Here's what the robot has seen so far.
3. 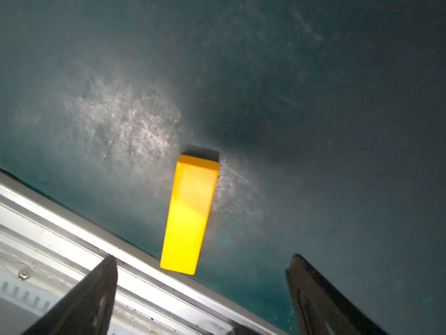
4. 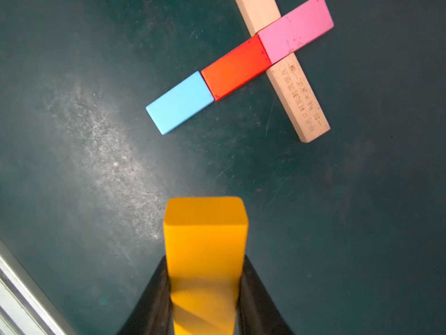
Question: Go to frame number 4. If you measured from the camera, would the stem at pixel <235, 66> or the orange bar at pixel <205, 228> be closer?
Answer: orange bar

